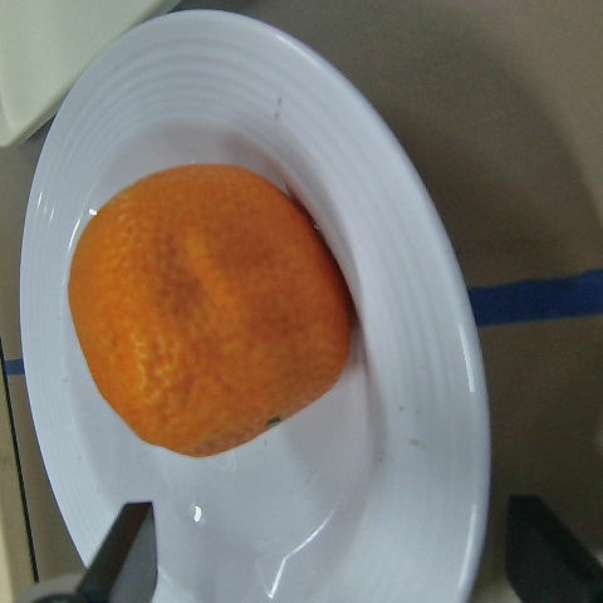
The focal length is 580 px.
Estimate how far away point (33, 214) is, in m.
0.247
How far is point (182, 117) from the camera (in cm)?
17.9
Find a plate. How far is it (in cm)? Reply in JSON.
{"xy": [358, 501], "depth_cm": 15.3}
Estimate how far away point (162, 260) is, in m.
0.130
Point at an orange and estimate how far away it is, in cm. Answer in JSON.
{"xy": [210, 302], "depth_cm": 12.8}
